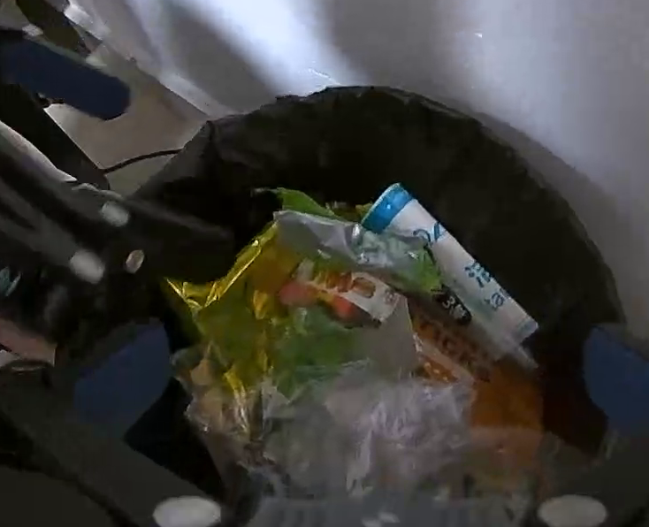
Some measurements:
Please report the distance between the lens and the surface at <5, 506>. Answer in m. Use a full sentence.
From where the picture was taken, the surface at <5, 506> is about 0.057 m away.
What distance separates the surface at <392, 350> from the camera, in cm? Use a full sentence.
The distance from the camera to the surface at <392, 350> is 31.3 cm.
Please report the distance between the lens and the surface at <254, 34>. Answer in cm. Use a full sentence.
The surface at <254, 34> sits 48.4 cm from the camera.
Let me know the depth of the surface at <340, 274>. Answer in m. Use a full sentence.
Along the camera's viewing axis, the surface at <340, 274> is 0.338 m out.
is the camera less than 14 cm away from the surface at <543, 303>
no
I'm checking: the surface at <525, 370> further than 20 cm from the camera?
yes
